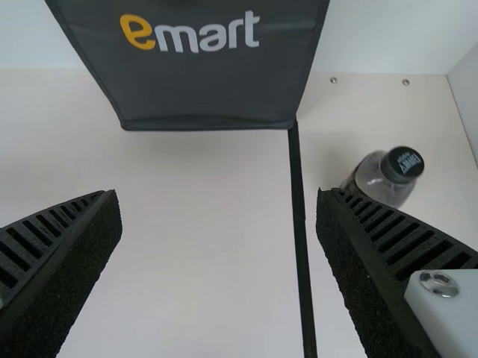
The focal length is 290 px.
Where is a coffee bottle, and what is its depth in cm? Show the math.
Location: (377, 181)
Endpoints: (361, 162), (415, 182)
Apparent span = √((415 - 361)² + (182 - 162)²) = 58 px
Physical span ≈ 6.1 cm
Depth = focal length · physical span / apparent span = 290 · 6.1 / 58 = 30.5 cm
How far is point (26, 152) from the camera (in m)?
0.484
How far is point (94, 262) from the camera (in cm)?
9.4
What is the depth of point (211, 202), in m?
0.456
